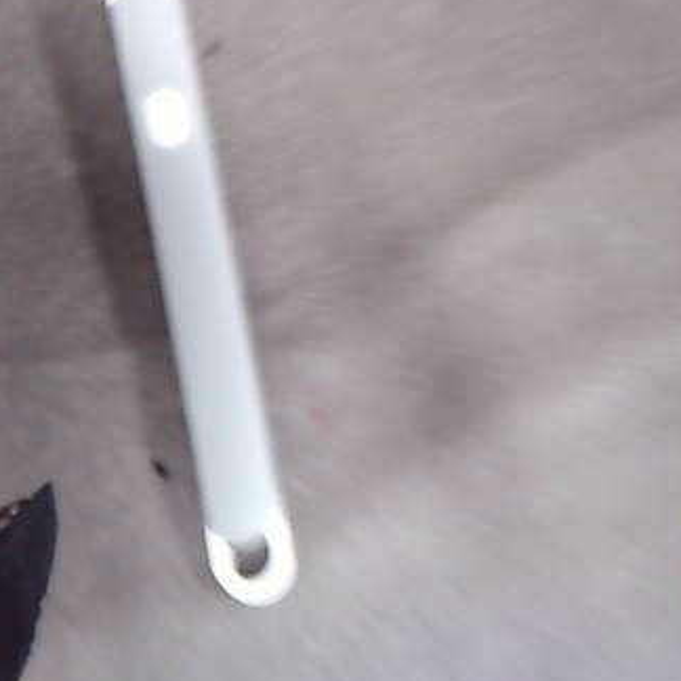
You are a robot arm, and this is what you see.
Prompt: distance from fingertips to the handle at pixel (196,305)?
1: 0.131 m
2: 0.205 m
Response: 1

